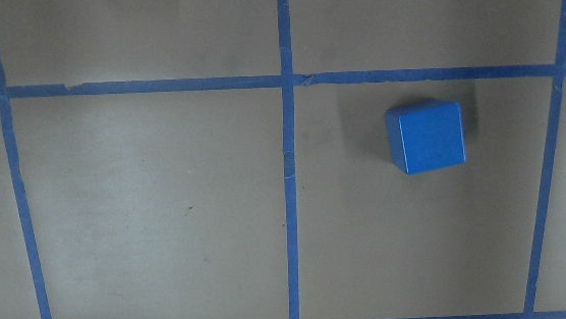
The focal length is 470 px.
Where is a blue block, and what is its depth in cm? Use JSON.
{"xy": [425, 131], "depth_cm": 37.4}
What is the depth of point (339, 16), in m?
0.394
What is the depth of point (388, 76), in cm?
40.9
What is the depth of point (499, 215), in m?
0.448
